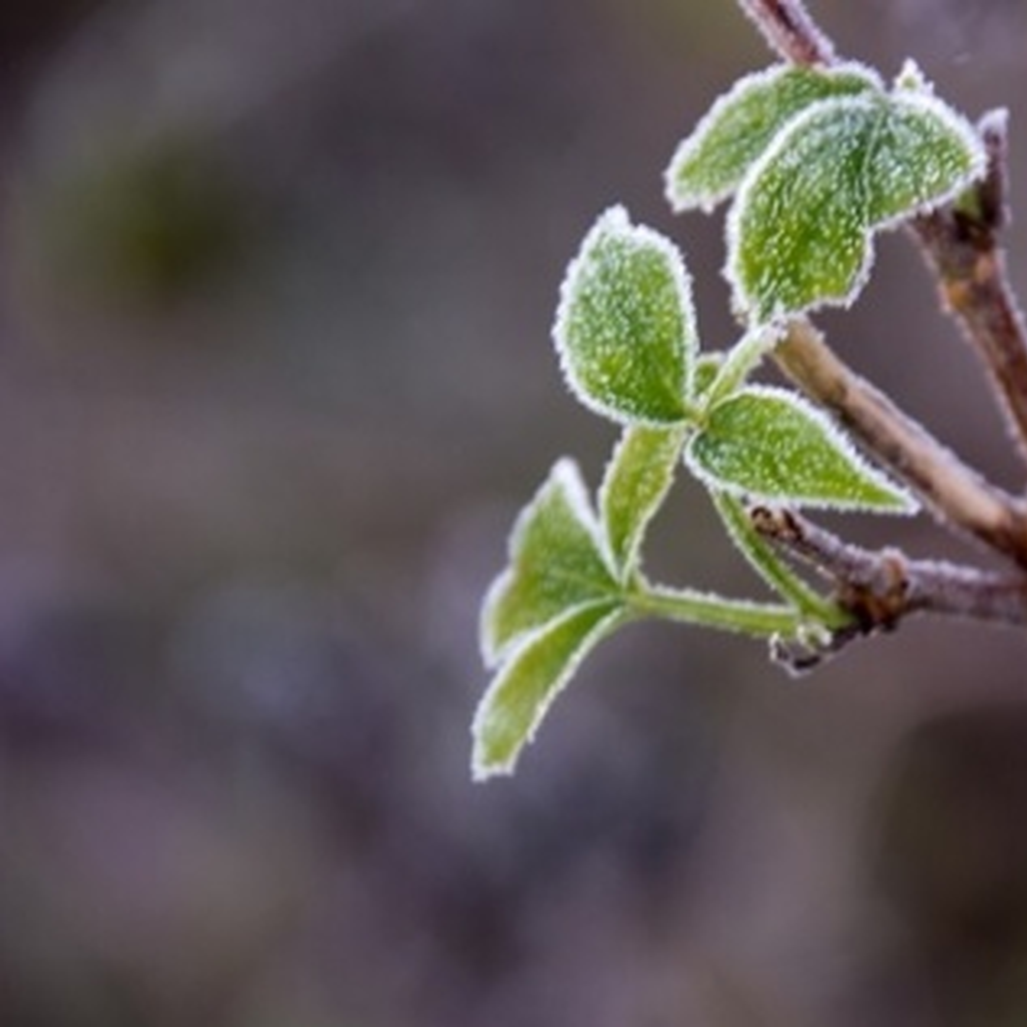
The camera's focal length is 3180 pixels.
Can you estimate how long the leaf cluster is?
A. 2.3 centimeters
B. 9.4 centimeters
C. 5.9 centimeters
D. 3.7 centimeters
D.
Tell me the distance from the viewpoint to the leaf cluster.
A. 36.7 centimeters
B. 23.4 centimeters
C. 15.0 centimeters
C.
